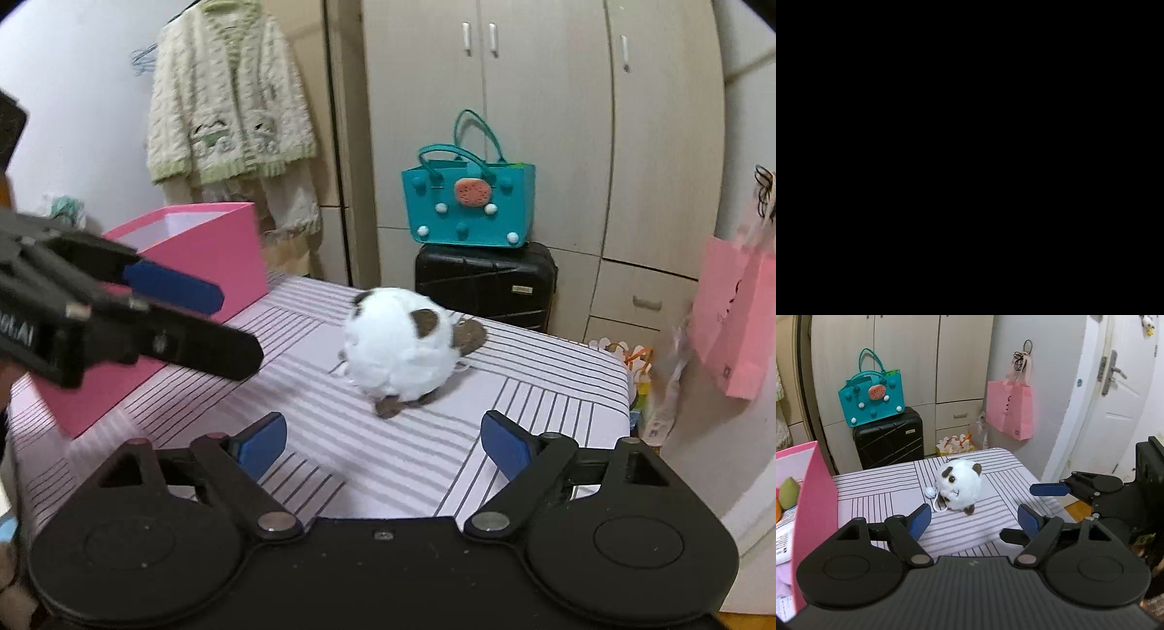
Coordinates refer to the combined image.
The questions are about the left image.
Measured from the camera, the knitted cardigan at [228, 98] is 85.2 cm away.
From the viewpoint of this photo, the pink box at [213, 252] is 32.7 cm away.
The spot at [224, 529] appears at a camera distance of 5.1 cm.
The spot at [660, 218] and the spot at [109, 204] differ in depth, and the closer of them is the spot at [660, 218].
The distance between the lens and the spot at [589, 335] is 100.0 cm.
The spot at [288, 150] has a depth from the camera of 106.2 cm.
